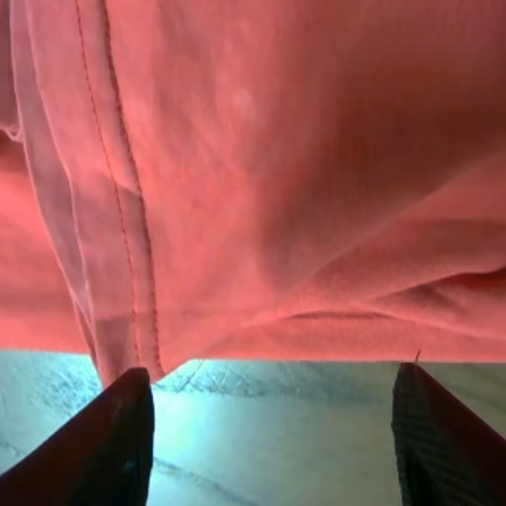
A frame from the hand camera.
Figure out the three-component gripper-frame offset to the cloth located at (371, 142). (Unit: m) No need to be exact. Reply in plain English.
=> Expressed in the hand's own frame, the displacement to the cloth located at (371, 142) is 0.03 m to the right, 0.03 m up and 0.06 m forward.
